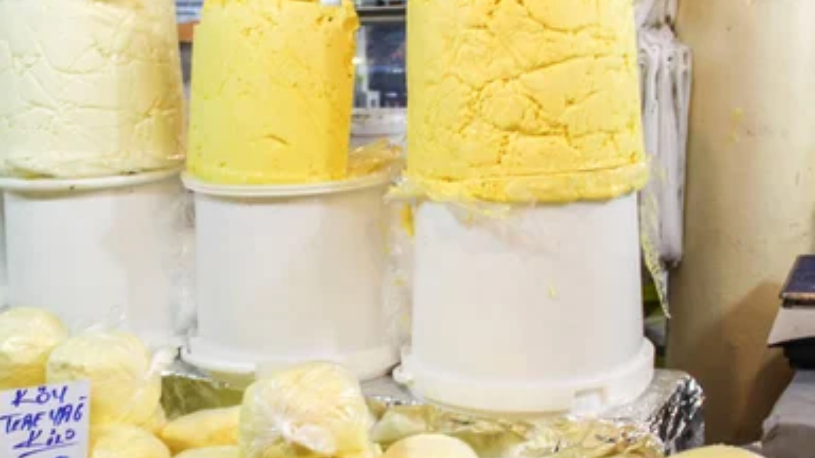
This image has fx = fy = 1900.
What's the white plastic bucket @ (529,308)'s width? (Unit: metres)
0.25 m.
